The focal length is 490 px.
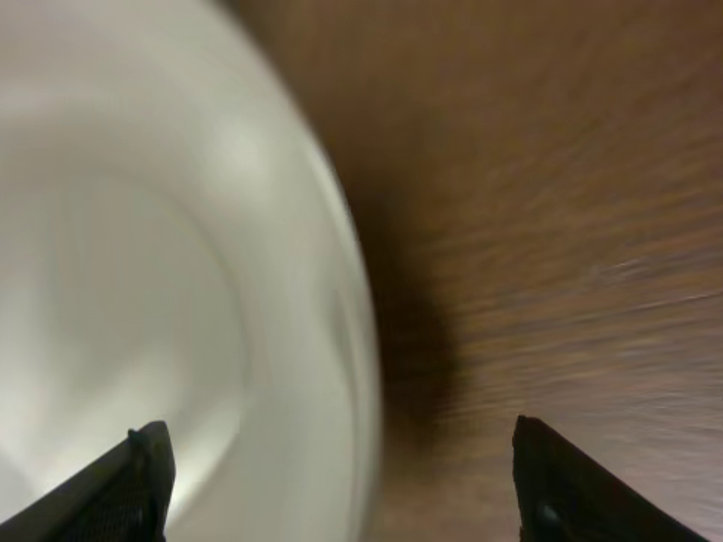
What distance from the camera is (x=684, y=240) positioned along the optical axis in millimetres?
118

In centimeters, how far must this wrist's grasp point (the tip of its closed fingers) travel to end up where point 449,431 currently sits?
4.3

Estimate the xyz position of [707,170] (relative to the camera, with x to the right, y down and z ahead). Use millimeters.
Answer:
(80, -23, 118)

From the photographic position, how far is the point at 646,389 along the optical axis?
118mm

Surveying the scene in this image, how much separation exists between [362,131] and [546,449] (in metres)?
0.090

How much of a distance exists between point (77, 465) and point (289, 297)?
88mm

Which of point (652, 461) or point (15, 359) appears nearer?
point (652, 461)

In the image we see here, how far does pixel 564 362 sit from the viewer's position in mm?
122

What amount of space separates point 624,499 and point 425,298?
0.068m

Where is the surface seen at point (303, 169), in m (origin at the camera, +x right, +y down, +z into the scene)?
(-0.016, -0.028, 0.135)

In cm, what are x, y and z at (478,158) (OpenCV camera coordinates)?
(3.0, -2.9, 12.8)

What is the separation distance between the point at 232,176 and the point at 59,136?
0.064m

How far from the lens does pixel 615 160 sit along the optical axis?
0.122m

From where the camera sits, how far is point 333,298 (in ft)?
0.435

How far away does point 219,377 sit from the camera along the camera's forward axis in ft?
0.452

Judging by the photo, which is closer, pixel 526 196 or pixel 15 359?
pixel 526 196

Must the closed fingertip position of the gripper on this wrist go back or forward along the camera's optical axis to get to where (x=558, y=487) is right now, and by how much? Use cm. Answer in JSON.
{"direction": "back", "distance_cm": 1.7}

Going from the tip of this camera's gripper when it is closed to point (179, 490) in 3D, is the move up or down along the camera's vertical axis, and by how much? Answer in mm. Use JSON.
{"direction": "down", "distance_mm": 30}

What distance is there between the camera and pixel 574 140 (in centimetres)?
12.4

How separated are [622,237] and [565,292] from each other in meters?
0.019

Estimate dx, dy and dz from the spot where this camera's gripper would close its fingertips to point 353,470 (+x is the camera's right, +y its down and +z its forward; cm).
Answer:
(0.4, 1.9, 3.5)

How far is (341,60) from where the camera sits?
5.35 inches

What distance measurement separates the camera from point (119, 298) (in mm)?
145

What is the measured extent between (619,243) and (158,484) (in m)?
0.114
